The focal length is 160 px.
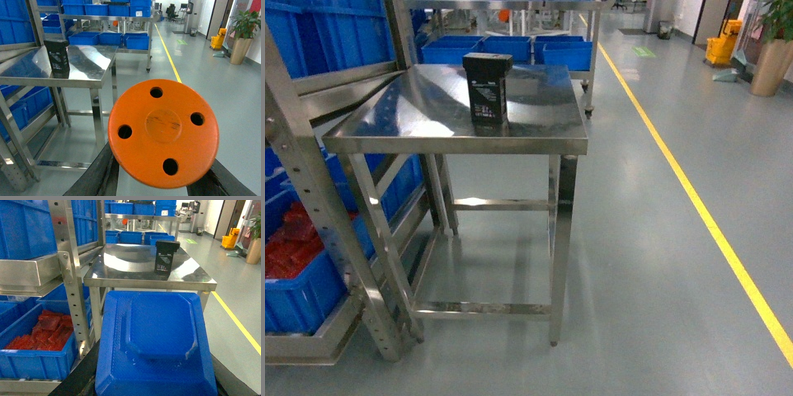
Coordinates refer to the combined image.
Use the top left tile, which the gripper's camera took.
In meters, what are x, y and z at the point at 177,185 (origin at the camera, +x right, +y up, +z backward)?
(0.017, -0.031, -0.062)

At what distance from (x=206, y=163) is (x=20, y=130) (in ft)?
4.180

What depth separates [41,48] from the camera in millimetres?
1072

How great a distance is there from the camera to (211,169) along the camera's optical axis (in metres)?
0.065

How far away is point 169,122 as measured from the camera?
0.065 metres

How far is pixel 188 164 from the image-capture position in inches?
2.50

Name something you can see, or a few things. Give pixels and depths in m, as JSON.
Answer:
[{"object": "round orange cap", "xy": [163, 132], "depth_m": 0.065}]

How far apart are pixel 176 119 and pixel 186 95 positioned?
0.011m

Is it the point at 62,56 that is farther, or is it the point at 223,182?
the point at 62,56

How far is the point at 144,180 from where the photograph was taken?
0.062 meters

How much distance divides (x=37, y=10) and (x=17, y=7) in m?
0.107

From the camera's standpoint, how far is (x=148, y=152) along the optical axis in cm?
6.5

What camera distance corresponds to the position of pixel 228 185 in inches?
2.40

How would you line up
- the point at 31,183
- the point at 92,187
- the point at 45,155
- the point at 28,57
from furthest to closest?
1. the point at 45,155
2. the point at 31,183
3. the point at 28,57
4. the point at 92,187

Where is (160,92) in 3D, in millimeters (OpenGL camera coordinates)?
(11, 4, -70)

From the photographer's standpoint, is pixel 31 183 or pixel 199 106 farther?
pixel 31 183

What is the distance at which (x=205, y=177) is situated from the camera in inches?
2.66

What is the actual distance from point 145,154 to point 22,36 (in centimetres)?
132.4
